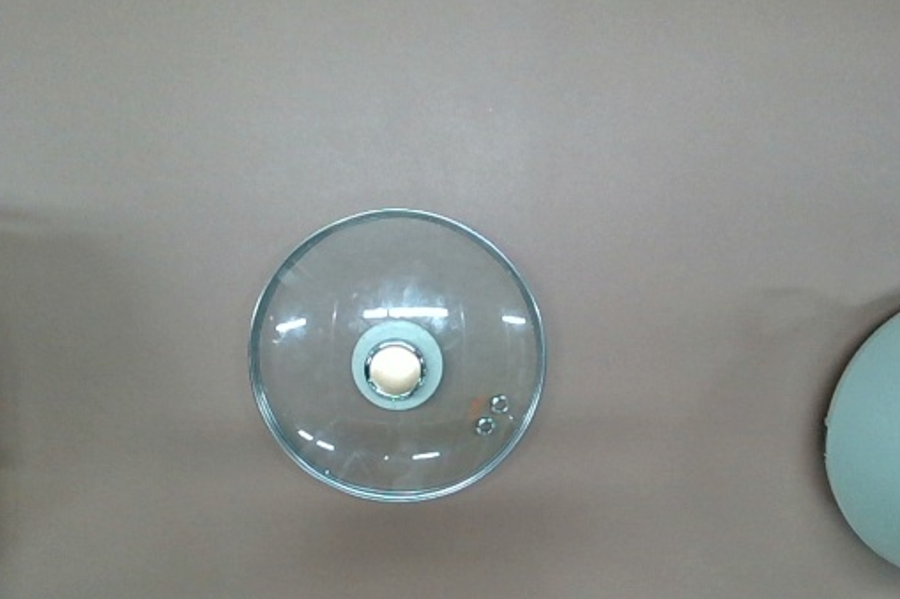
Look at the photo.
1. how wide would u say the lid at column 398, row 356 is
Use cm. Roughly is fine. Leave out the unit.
24
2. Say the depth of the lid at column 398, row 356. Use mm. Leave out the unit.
515
